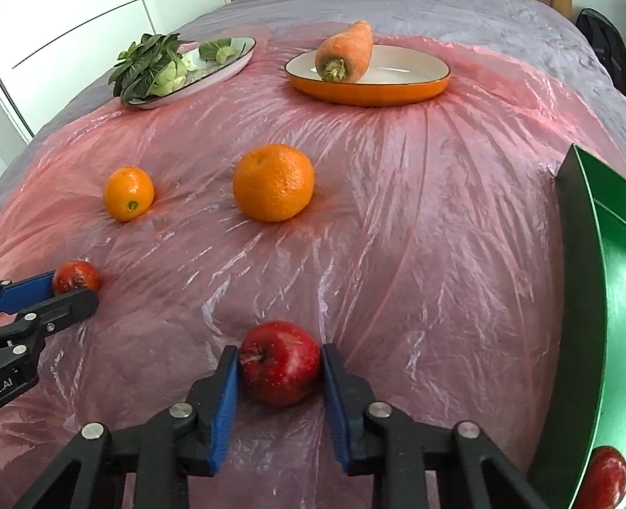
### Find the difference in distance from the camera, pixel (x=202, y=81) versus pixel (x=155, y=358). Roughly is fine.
16 cm

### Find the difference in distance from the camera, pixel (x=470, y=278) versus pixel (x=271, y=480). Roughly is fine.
4 cm

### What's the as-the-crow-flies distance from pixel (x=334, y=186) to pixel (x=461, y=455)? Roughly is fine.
14 cm

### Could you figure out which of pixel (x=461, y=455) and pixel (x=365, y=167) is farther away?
pixel (x=365, y=167)

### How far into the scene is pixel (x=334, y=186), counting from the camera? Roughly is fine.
16 cm

